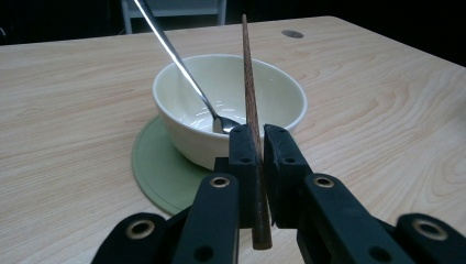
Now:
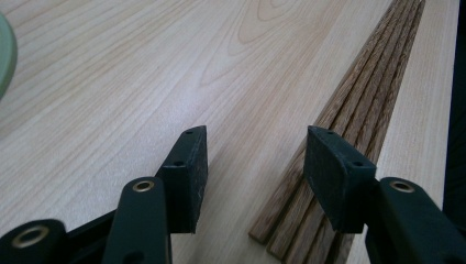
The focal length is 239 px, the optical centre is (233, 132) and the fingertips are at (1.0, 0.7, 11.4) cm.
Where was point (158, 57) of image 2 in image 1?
[379, 187]
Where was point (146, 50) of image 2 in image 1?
[370, 180]
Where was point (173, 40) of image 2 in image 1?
[386, 178]
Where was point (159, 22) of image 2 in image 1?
[375, 163]
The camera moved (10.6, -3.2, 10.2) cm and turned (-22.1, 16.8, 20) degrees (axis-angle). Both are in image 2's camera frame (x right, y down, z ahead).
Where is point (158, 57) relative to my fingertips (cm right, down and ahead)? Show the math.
In image 1: (379, 187)
Lens distortion: small
Without the rotation = (379, 187) rotated by (22.1, -16.8, -20) degrees = (291, 57)
Shift in x = 291 - 158 = 133 px
Pixels from centre = 291 - 233 = 58 px
Depth = (focal length * move right - pixels from centre * move ahead) / shift = (239 * 10.6 - 58 * 10.2) / 133 = (2533.4 - 591.6) / 133 = 1941.8 / 133 = 14.6 cm
Right of the camera = (x - centre x) * depth / focal length = (158 - 233) * 14.6 / 239 = -4.6 cm
Down from the camera = (y - centre y) * depth / focal length = (57 - 132) * 14.6 / 239 = -4.6 cm
Offset = (right, down, depth) - fingertips = (-4.6, -4.6, 14.6) - (1.0, 0.7, 11.4) = (-5.6, -5.3, 3.2) cm
Is that point where the fingertips would close? no
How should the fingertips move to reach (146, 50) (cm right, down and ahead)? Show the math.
In image 1: (370, 180)
Lens distortion: small
Without the rotation = (370, 180) rotated by (22.1, -16.8, -20) degrees = (283, 53)
Shift in x = 283 - 146 = 137 px
Pixels from centre = 283 - 233 = 50 px
Depth = (focal length * move right - pixels from centre * move ahead) / shift = (239 * 10.6 - 50 * 10.2) / 137 = (2533.4 - 510) / 137 = 2023.4 / 137 = 14.8 cm
Right of the camera = (x - centre x) * depth / focal length = (146 - 233) * 14.8 / 239 = -5.4 cm
Down from the camera = (y - centre y) * depth / focal length = (50 - 132) * 14.8 / 239 = -5.1 cm
Offset = (right, down, depth) - fingertips = (-5.4, -5.1, 14.8) - (1.0, 0.7, 11.4) = (-6.4, -5.8, 3.4) cm
Is that point where the fingertips would close? no
